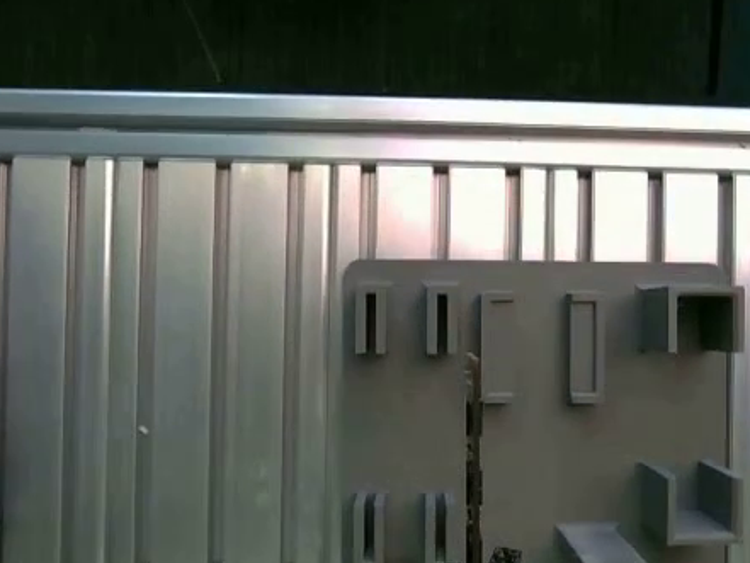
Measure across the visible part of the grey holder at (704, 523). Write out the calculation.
Physical size ≈ 4.8 cm
Opposite edges: (640, 503), (740, 503)
Size in the image = 740 − 640 = 100 px
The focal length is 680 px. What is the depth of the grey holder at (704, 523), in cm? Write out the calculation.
Distance = focal length × physical size / size in the image = 680 × 4.8 / 100 = 32.6 cm
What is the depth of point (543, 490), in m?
0.360
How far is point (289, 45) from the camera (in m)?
1.169
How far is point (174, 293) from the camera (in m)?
0.362
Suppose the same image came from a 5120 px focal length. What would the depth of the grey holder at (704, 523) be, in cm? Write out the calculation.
Distance = focal length × physical size / size in the image = 5120 × 4.8 / 100 = 245.8 cm
